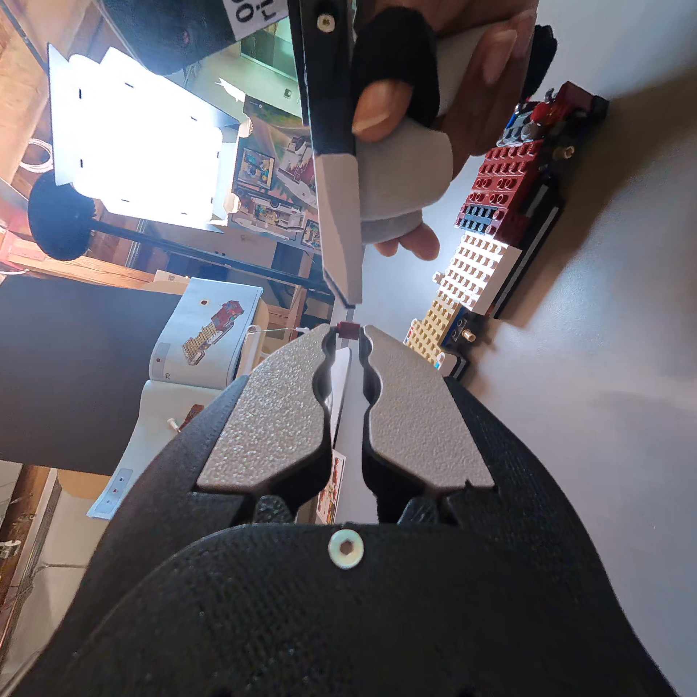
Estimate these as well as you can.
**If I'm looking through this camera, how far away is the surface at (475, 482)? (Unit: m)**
0.064 m

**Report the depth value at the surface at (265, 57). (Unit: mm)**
4729 mm

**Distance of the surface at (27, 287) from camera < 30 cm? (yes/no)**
no

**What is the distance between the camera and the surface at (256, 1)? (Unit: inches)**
5.4 in

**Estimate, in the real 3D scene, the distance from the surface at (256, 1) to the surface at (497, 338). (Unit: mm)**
209 mm

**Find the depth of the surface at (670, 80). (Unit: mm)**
119 mm

